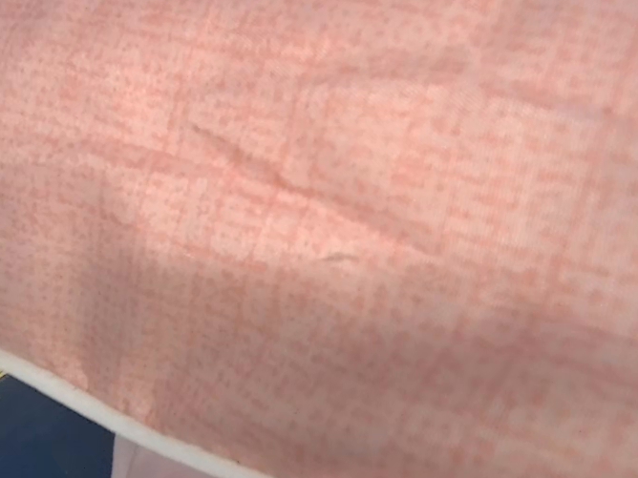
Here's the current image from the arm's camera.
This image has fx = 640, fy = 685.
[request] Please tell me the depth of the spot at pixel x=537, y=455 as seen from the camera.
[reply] Its depth is about 8.5 centimeters.
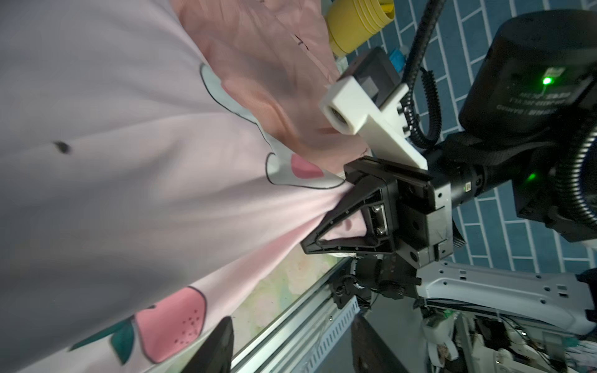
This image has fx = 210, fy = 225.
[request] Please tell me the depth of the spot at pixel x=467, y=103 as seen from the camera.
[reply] Its depth is about 16.6 centimeters.
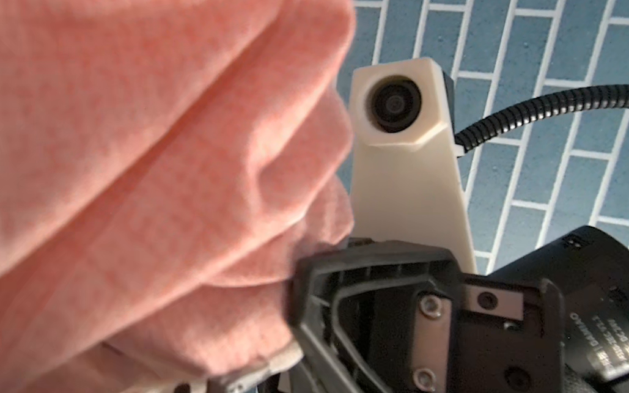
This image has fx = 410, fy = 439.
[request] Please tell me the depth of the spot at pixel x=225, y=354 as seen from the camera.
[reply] Its depth is about 8.8 centimeters.
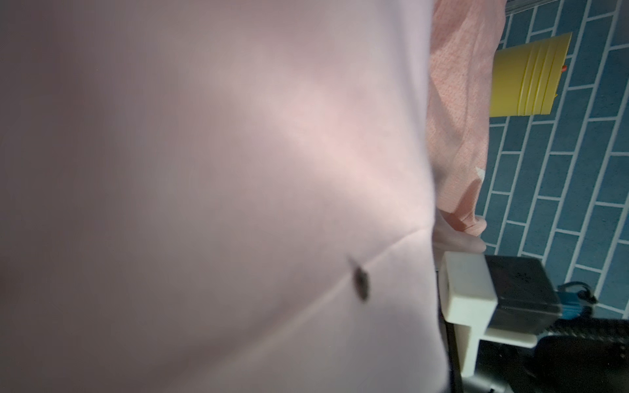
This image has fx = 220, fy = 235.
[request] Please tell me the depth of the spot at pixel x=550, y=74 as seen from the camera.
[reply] Its depth is about 35.7 centimeters.
